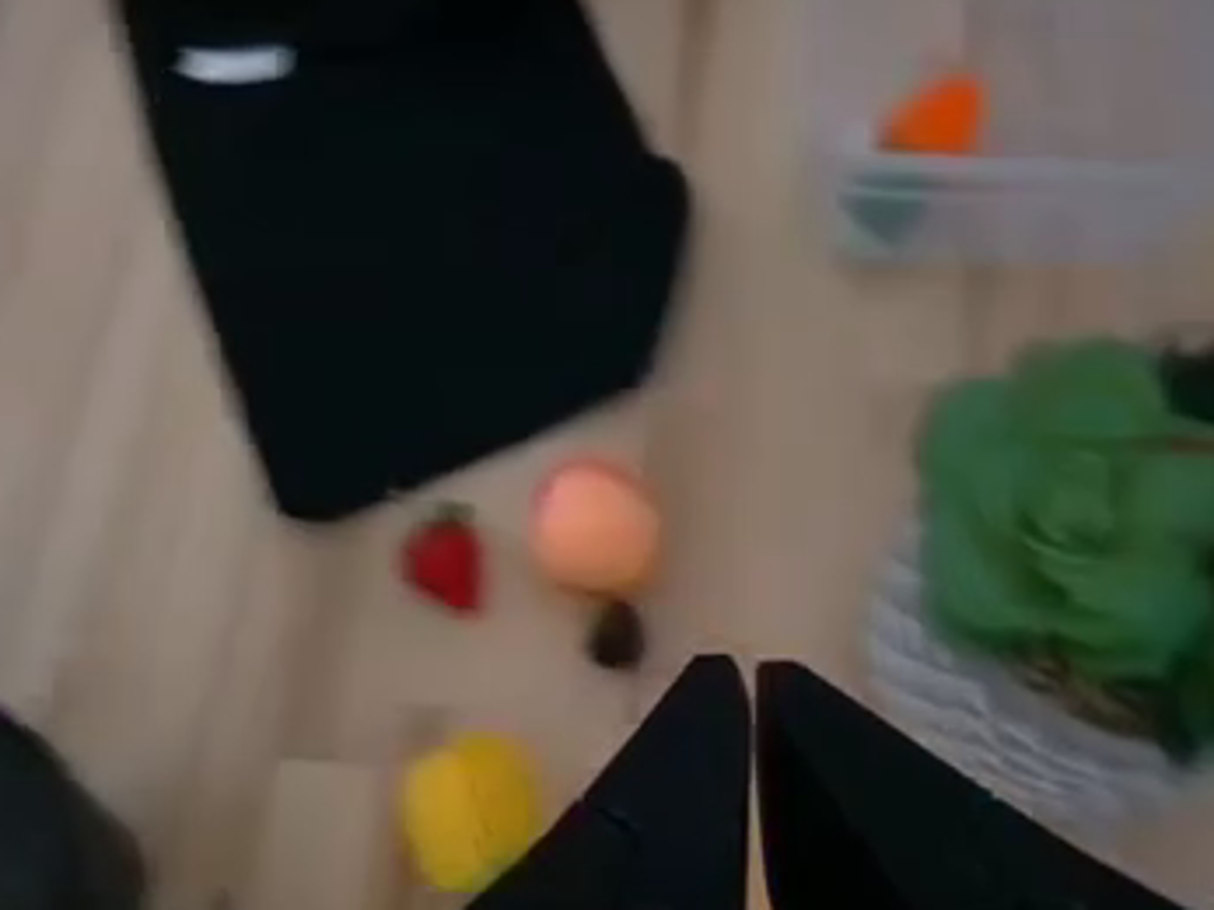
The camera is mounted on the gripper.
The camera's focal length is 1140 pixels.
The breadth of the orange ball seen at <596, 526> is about 4.8 cm.
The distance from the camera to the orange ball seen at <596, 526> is 42.6 cm.
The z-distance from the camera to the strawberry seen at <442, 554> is 44.1 cm.
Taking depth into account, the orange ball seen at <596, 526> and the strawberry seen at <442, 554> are 6.3 cm apart.
